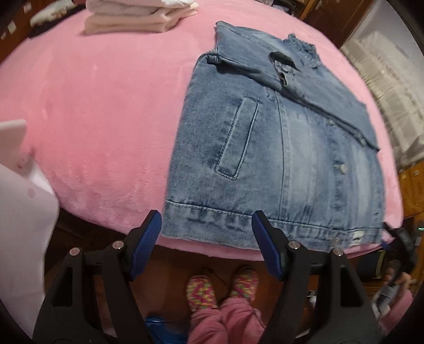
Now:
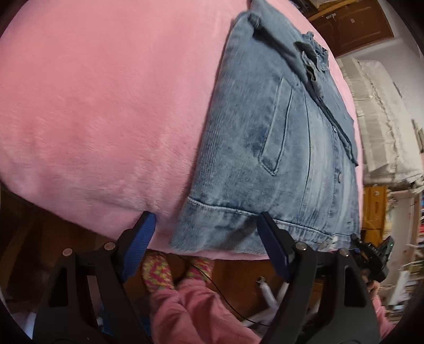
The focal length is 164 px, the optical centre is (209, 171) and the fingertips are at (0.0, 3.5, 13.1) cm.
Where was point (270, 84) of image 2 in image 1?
[226, 110]
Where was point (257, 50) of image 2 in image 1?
[220, 83]
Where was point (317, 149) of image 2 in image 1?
[295, 148]
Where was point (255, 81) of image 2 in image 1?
[205, 114]
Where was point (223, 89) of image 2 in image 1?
[179, 130]
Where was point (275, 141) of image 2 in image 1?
[233, 153]
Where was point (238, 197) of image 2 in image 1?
[201, 197]
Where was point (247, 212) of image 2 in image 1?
[213, 209]
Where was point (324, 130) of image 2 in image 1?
[309, 128]
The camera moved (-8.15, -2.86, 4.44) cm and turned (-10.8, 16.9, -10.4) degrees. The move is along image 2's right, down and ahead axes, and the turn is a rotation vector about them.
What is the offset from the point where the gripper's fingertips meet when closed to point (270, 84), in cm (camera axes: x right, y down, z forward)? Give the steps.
Same point in image 1: (226, 110)
Lens distortion: too large to triangulate
Depth by eye: about 14.9 cm
Right of the camera: about 6.5 cm
Down from the camera: about -9.4 cm
Offset = (right, down, depth) - fingertips = (6.5, -9.4, 14.9) - (0.0, 3.5, 13.1) = (6.5, -12.9, 1.8) cm
Would the fingertips close on that exact spot? no
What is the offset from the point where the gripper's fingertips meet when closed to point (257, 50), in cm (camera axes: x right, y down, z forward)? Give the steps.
Same point in image 1: (220, 83)
Lens distortion: too large to triangulate
Depth by eye: about 15.4 cm
Right of the camera: about 5.9 cm
Down from the camera: about -14.9 cm
Offset = (right, down, depth) - fingertips = (5.9, -14.9, 15.4) - (0.0, 3.5, 13.1) = (5.9, -18.4, 2.3) cm
Would the fingertips close on that exact spot? no
